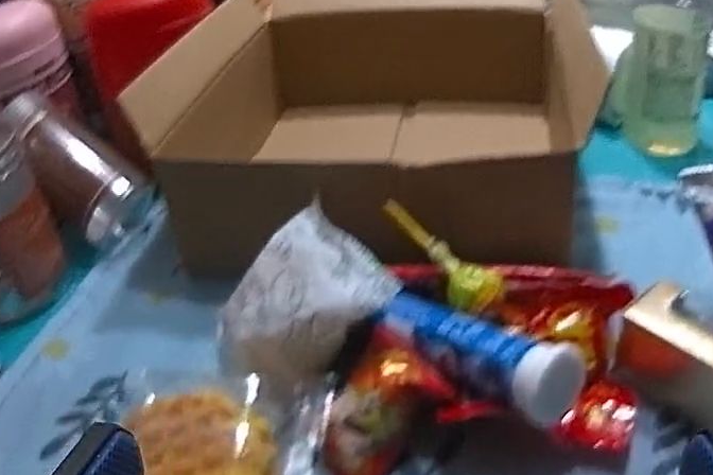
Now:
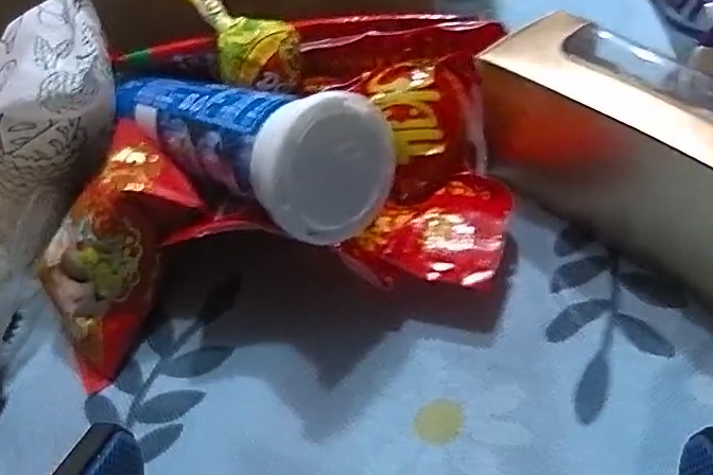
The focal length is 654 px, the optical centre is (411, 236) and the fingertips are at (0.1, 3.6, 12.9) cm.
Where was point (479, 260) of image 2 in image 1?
[618, 433]
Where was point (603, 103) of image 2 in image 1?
[692, 349]
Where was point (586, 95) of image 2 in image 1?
[683, 344]
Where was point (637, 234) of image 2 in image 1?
[703, 416]
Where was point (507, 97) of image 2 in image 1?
[637, 336]
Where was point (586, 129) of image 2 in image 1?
[678, 357]
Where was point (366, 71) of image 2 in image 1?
[545, 307]
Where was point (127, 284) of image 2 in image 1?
[392, 437]
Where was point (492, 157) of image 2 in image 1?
[617, 364]
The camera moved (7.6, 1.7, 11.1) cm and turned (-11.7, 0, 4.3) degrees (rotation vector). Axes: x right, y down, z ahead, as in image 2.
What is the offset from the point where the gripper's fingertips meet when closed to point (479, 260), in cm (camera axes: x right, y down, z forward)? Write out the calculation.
Same point in image 1: (618, 433)
Lens distortion: too large to triangulate
Depth by eye ≈ 15.8 cm
Right of the camera = (x − centre x) × depth ÷ focal length = (479 − 411) × 15.8 ÷ 654 = 1.6 cm
Down from the camera = (y − centre y) × depth ÷ focal length = (260 − 236) × 15.8 ÷ 654 = 0.6 cm
From the fingertips = (right, down, depth) − fingertips = (1.6, 0.6, 15.8) − (0.1, 3.6, 12.9) = (1.5, -3.0, 2.9) cm
Between the fingers? no
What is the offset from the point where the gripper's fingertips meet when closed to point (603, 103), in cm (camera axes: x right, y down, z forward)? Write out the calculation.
Same point in image 1: (692, 349)
Lens distortion: too large to triangulate
Depth by eye ≈ 14.8 cm
Right of the camera ≈ 4.5 cm
Down from the camera ≈ -3.1 cm
From the fingertips = (right, down, depth) − fingertips = (4.5, -3.1, 14.8) − (0.1, 3.6, 12.9) = (4.4, -6.7, 1.9) cm
Between the fingers? no
